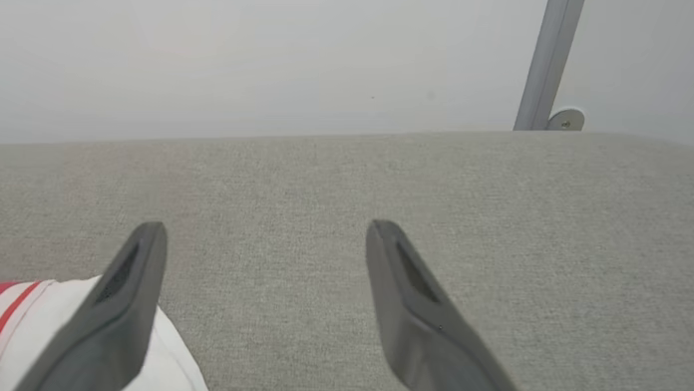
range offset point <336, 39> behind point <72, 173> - 16.9 centimeters.
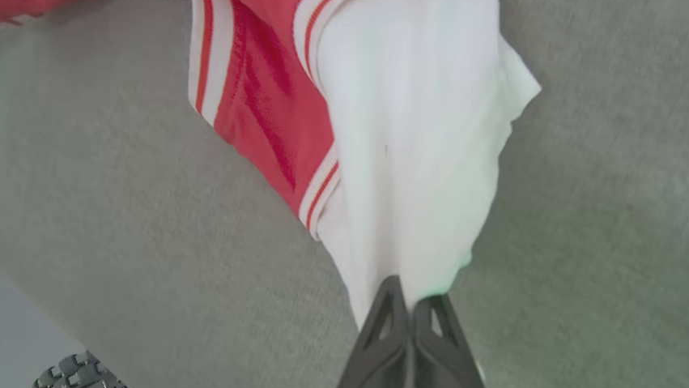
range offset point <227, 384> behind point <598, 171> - 7.8 centimeters.
